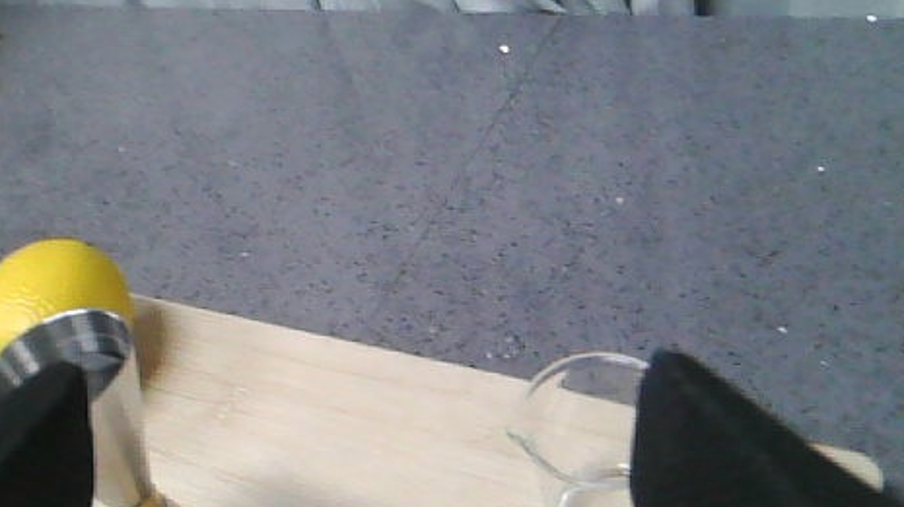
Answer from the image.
Hand placement for shoving the lemon toward the gripper: left or right side of it, from the camera's view?
left

Does dragging the lemon leftward take it away from the middle of the image?
yes

